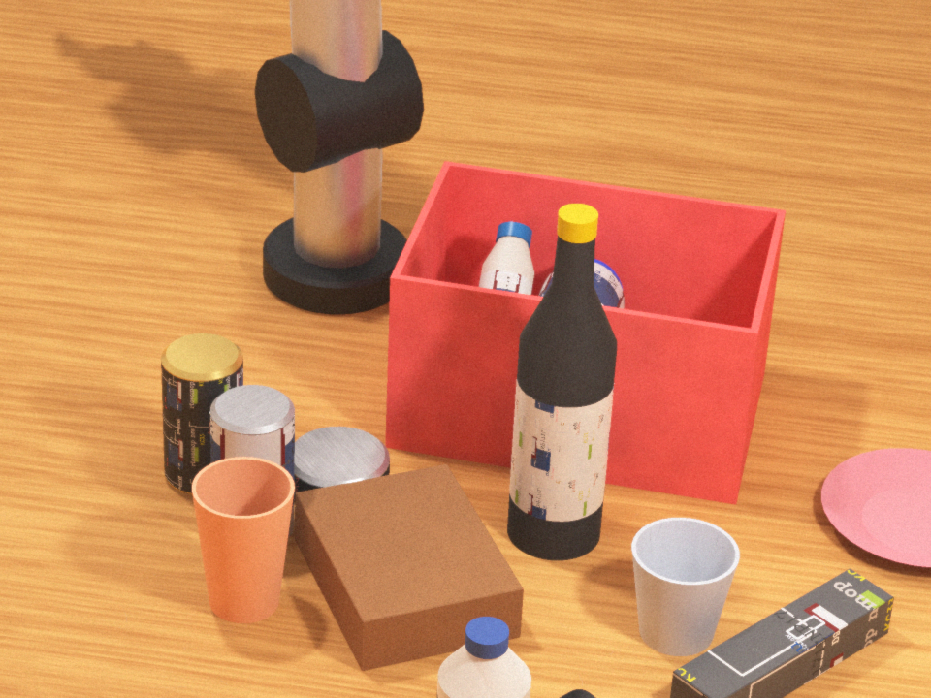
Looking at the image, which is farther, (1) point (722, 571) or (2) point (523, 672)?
(1) point (722, 571)

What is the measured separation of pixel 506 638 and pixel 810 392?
0.60 metres

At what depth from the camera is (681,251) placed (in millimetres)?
2217

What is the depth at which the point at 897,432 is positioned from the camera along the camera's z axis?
2.21m

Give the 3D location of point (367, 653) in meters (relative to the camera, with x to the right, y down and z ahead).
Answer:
(-0.074, 0.229, 1.908)

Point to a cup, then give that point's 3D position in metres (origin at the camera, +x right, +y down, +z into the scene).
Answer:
[243, 534], at (-0.165, 0.139, 1.897)

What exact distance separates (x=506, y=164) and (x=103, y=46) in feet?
1.60

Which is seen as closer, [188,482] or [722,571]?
[722,571]

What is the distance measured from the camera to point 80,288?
7.691 feet

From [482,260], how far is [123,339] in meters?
0.33

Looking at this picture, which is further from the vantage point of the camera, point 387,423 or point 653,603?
point 387,423

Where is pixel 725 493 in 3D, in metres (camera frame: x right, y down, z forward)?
(0.216, 0.120, 2.107)

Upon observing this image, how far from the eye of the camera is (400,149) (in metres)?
2.59

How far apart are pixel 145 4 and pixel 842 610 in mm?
1248

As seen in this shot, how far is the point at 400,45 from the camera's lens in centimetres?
226.4

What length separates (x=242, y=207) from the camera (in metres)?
2.48

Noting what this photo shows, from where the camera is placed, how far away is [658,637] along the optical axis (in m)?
1.94

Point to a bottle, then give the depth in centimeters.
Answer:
(563,404), 195.3 centimeters

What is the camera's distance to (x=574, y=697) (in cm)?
189.0
